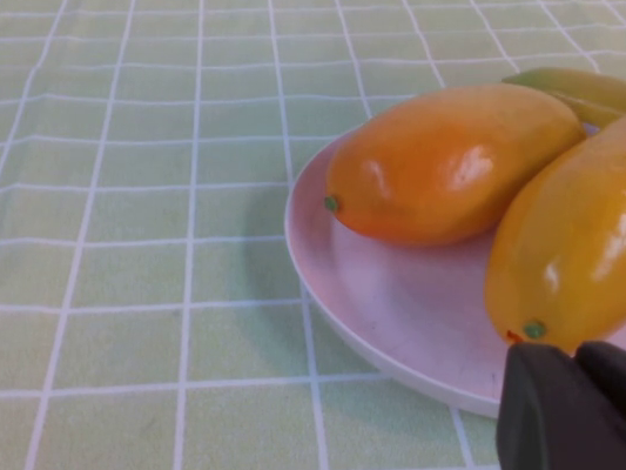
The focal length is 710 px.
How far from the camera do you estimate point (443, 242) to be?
29.2 centimetres

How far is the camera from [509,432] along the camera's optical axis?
0.371ft

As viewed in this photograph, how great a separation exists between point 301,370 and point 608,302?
11.0 cm

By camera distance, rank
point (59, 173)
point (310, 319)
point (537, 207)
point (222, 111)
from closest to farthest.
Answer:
point (537, 207), point (310, 319), point (59, 173), point (222, 111)

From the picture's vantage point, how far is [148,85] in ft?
1.400

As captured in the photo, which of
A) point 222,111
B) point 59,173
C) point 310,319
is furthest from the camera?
point 222,111

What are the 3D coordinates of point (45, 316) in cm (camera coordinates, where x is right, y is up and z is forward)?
(-10.8, -3.3, 28.6)

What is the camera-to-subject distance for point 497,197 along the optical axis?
283mm

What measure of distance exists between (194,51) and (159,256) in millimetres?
193

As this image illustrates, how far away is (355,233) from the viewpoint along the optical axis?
299mm

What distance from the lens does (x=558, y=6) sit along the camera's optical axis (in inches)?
20.48

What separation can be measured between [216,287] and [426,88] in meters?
0.202

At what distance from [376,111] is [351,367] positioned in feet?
0.612

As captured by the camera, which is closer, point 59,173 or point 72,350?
point 72,350

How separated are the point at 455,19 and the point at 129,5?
22.8 centimetres

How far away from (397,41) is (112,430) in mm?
326

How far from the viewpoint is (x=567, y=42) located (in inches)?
18.83

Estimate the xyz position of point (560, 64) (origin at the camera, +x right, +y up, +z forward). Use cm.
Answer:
(15.5, 10.7, 45.7)

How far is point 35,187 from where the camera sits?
13.76 inches

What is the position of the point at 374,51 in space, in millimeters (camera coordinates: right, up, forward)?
(39, 119, 466)

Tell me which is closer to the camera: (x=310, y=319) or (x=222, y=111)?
(x=310, y=319)

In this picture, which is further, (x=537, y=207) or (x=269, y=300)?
(x=269, y=300)

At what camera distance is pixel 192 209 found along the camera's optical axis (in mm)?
340
